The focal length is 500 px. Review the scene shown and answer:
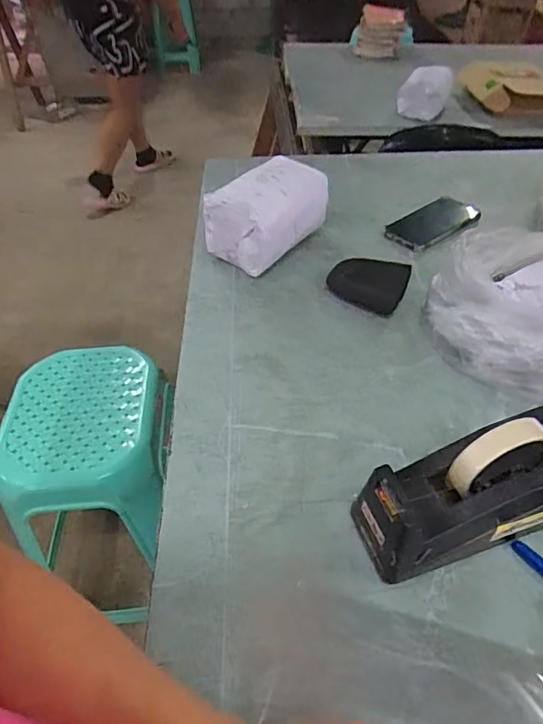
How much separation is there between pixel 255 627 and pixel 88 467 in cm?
51.1

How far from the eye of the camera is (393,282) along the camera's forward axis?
2.391ft

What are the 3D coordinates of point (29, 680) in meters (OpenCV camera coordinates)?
(-0.133, 0.176, 0.276)

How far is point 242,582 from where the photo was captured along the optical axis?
439 millimetres

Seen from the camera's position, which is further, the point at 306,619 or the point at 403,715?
the point at 306,619

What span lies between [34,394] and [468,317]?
2.569ft

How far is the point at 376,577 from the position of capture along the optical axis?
17.26 inches

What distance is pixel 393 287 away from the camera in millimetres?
726

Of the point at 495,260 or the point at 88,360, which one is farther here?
the point at 88,360

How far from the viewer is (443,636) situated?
0.41 m

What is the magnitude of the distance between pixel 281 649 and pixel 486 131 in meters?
1.70

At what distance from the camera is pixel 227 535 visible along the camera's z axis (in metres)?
0.47

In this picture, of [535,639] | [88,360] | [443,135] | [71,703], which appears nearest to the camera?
[71,703]

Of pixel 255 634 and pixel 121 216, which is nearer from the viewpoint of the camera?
pixel 255 634

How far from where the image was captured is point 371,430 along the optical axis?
1.807 ft

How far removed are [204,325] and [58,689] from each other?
485 millimetres

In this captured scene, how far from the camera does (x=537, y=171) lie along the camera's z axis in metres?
0.95

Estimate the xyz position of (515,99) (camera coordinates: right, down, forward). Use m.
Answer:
(0.859, -0.922, 1.762)

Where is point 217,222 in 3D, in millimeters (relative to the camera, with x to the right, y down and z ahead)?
(-79, -207, 744)

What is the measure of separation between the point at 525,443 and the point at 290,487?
21.9 cm

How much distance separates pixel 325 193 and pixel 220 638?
619 millimetres

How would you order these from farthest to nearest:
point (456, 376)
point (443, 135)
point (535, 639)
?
point (443, 135) → point (456, 376) → point (535, 639)

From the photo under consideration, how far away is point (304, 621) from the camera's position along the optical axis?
41.6cm
